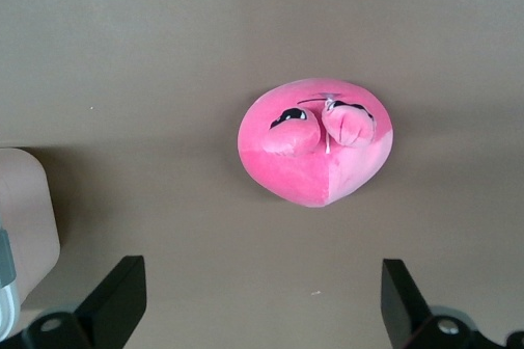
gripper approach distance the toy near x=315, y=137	22.8 centimetres
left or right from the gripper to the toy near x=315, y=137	right
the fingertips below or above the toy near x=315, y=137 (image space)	below
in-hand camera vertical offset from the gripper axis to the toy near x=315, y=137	2.0 centimetres up
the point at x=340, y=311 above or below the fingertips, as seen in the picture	below
